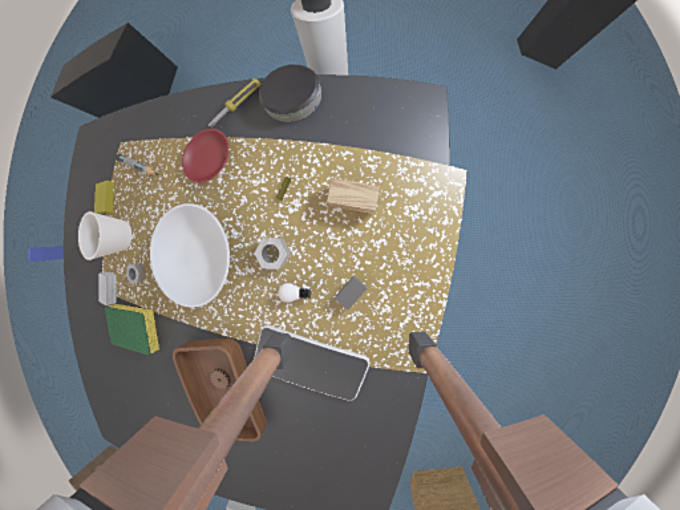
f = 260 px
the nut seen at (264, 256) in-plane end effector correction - 111 mm to the left, 37 mm up.
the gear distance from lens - 353 mm.
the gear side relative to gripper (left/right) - Left.
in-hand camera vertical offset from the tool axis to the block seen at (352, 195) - 110 mm up.
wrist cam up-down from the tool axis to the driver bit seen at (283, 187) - 128 mm up.
